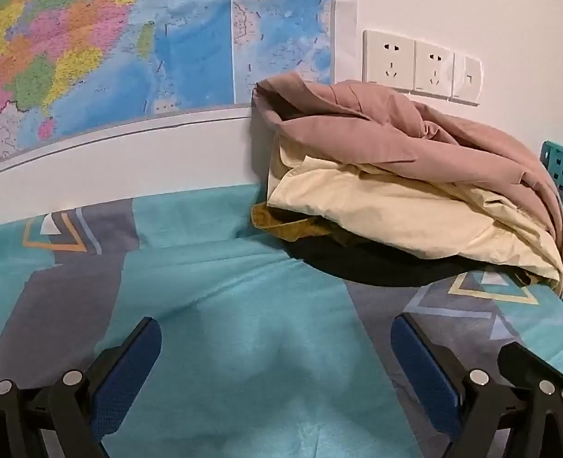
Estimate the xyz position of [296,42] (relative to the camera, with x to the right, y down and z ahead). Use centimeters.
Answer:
(2.1, -23.9, 30.9)

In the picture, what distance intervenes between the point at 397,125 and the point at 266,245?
0.213 m

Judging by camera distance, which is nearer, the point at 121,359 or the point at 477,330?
the point at 121,359

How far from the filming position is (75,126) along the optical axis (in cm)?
29.8

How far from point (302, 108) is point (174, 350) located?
0.877 feet

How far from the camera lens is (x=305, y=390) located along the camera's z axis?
19.4cm

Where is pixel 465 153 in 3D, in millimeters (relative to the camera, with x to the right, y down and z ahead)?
(198, -83, 253)

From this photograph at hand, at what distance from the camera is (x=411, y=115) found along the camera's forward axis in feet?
0.963

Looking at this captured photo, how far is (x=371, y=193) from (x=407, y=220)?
0.045 metres

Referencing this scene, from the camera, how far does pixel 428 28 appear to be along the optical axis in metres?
0.314

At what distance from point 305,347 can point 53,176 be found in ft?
1.382

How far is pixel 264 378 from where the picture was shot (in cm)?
20.4

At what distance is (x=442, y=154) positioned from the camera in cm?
25.4

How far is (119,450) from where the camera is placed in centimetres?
13.7

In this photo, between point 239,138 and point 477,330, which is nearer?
point 477,330

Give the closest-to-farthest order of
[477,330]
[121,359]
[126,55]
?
1. [121,359]
2. [477,330]
3. [126,55]

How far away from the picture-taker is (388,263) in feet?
0.978

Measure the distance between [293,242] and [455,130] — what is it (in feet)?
0.822

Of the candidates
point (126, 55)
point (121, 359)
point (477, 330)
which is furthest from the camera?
point (126, 55)

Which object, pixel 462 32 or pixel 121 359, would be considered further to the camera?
pixel 462 32

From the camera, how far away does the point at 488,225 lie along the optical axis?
10.06 inches

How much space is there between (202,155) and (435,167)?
11.14 inches

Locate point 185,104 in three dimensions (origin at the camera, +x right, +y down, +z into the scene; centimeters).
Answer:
(-12.1, -16.0, 32.3)
